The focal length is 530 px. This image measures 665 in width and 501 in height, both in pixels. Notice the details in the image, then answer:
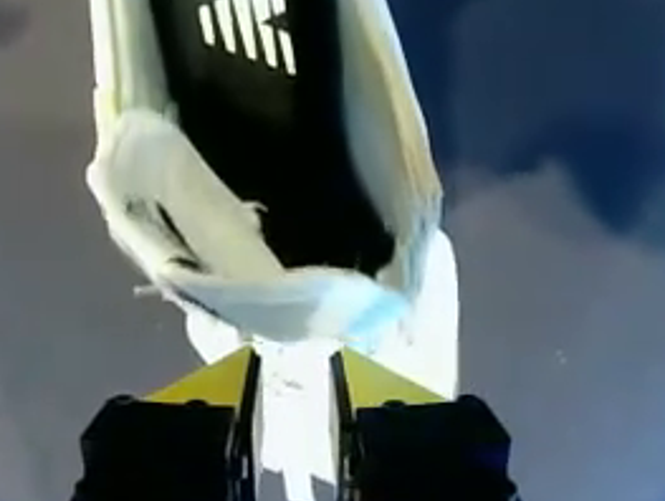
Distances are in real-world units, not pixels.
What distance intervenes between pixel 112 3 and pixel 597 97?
7.80 inches

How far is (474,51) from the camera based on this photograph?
20.1cm

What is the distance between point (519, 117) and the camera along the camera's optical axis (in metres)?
0.213

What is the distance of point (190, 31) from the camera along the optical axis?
0.160m

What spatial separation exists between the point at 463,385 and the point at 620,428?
12.7 cm

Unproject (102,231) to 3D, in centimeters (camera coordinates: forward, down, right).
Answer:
(23.6, -0.6, -10.8)

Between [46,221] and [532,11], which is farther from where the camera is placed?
[46,221]

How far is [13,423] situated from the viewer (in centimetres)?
29.7

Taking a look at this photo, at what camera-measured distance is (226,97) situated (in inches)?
6.75

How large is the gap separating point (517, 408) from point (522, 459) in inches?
1.88

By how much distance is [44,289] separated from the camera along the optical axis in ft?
0.823

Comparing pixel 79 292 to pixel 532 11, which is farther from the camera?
pixel 79 292

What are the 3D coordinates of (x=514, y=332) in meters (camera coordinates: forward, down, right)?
(0.260, 0.044, 0.092)

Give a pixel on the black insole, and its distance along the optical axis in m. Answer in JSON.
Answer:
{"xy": [256, 54], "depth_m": 0.164}

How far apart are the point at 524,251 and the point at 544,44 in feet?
0.312

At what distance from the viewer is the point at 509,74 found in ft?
0.673

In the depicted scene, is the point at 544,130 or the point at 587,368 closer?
the point at 544,130

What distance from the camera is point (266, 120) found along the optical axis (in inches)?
6.87
